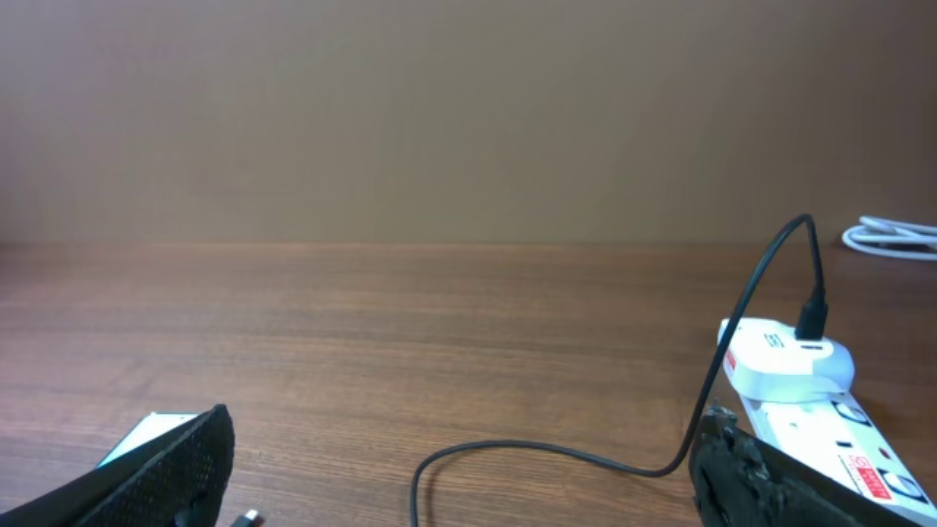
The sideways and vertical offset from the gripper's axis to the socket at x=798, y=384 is 21.2 centimetres to the right and 12.4 centimetres down.
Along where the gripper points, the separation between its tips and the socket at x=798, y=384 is 17.0 centimetres.
